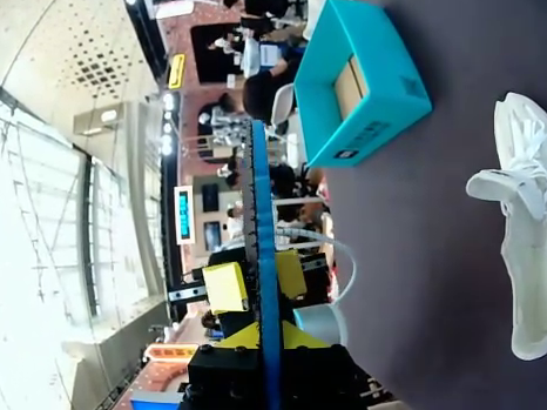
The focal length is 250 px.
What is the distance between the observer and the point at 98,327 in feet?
13.54

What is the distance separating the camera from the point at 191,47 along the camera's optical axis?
5075 mm

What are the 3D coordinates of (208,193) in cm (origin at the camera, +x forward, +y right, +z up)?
(632.2, -169.7, 32.5)

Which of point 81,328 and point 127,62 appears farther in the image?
point 127,62

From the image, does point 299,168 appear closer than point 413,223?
No

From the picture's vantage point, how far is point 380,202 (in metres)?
0.57

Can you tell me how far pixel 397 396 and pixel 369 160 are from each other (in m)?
0.63

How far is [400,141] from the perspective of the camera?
1.540 feet

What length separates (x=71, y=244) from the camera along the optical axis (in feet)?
13.94

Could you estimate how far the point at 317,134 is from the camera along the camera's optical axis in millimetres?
711

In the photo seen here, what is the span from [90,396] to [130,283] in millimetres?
3276

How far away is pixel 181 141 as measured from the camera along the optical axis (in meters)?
6.07

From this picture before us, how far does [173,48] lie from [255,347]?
690.6cm

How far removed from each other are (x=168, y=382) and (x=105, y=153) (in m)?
5.50

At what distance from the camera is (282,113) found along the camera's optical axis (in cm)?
186.7

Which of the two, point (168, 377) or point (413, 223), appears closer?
point (413, 223)

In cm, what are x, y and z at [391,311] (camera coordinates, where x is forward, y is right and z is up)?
(52.2, 29.5, -25.8)

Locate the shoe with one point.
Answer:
(545, 249)
